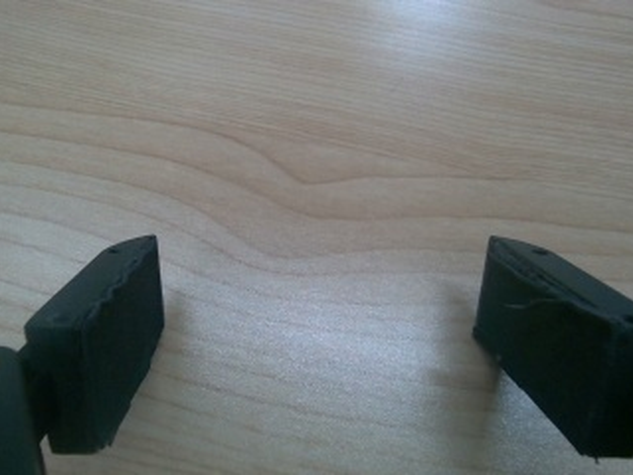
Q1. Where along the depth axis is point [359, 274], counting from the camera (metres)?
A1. 0.113

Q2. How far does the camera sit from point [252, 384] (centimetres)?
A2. 9.7

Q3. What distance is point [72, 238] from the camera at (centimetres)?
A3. 11.0

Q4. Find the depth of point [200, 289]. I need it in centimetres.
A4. 10.7

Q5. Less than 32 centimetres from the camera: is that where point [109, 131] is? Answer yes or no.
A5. Yes.

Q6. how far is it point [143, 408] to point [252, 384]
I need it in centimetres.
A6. 2.5

